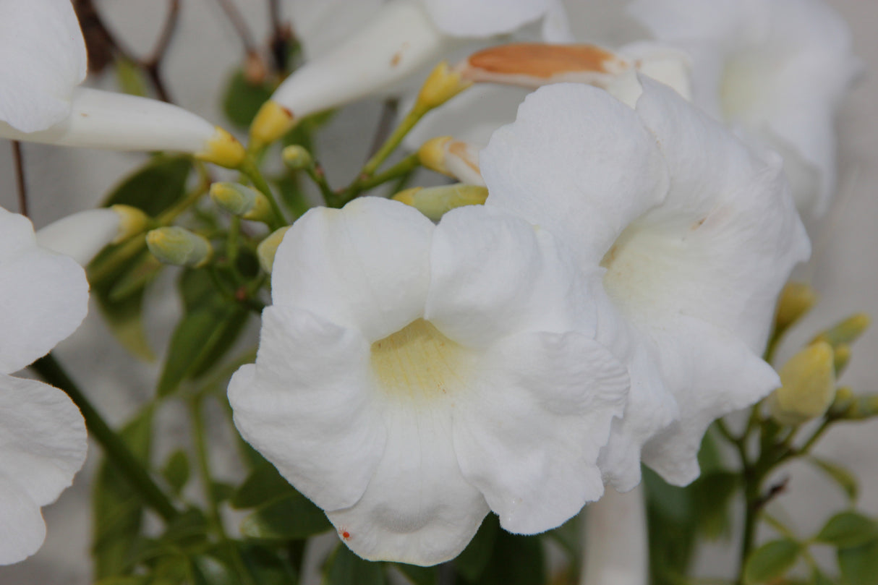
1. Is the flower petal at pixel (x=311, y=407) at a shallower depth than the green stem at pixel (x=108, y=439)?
Yes.
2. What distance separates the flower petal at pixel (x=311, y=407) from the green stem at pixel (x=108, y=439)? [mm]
64 mm or so.
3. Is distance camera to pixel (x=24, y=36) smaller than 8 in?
Yes.
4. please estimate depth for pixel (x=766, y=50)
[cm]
It's 23.2 cm away.
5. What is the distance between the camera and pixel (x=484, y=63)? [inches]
The depth is 7.4 in.
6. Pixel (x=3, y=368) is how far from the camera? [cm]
Roughly 14.7 cm.
